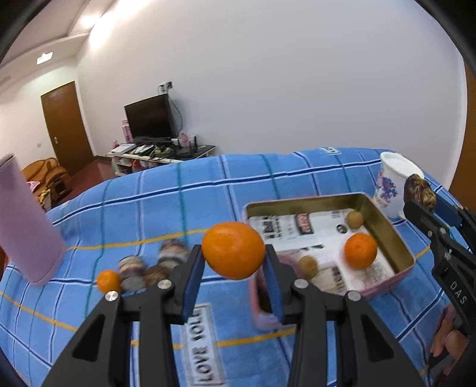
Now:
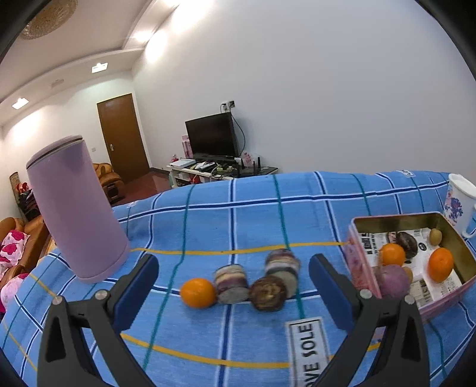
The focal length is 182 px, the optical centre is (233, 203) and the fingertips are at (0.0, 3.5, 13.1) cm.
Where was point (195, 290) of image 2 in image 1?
[105, 280]
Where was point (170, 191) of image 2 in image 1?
[93, 187]
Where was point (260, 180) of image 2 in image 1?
[166, 169]
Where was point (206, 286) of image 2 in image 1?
[113, 277]
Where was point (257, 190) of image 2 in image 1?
[161, 180]
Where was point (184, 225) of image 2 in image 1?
[102, 221]
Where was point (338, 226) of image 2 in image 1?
[240, 210]
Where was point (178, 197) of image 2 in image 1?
[97, 194]
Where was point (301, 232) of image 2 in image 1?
[201, 218]
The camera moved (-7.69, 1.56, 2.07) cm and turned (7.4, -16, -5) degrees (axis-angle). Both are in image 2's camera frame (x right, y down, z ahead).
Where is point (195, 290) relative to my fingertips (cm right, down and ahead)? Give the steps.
In image 1: (105, 280)
Lens distortion: too large to triangulate
Depth by eye ≈ 17.6 cm
Right of the camera ≈ -4.0 cm
Down from the camera ≈ 9.2 cm
From the fingertips = (right, down, depth) - fingertips = (-4.0, 9.2, 17.6) - (0.0, 3.5, 13.1) = (-4.0, 5.7, 4.5) cm
Would closing now pinch that exact spot? no
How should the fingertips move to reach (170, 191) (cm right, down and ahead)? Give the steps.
In image 1: (93, 187)
Lens distortion: too large to triangulate
Depth by eye ≈ 35.6 cm
Right of the camera ≈ -12.9 cm
Down from the camera ≈ -2.6 cm
From the fingertips = (right, down, depth) - fingertips = (-12.9, -2.6, 35.6) - (0.0, 3.5, 13.1) = (-12.9, -6.1, 22.5) cm
Would closing now pinch that exact spot? no
